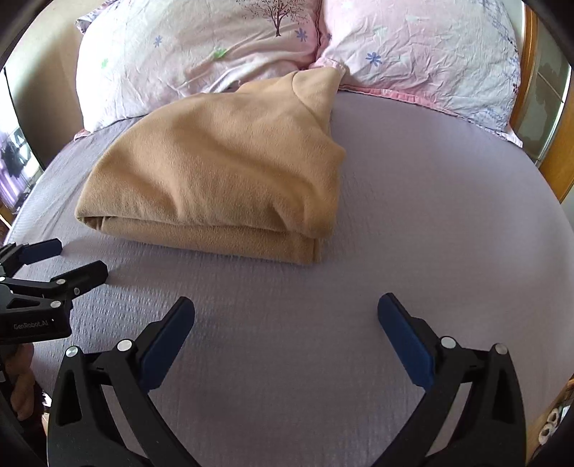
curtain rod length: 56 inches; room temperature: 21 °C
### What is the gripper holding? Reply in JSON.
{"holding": null}

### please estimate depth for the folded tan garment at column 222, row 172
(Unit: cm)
11.4

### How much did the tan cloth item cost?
I can't tell its price from the photo.

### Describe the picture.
A folded tan cloth item lies on a grey-purple sheet in front of white decorated pillows, with black gripper parts in the foreground.

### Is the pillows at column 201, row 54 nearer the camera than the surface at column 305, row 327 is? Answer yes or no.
no

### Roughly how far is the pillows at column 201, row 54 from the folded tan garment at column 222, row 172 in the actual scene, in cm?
28.3

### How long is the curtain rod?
56 inches

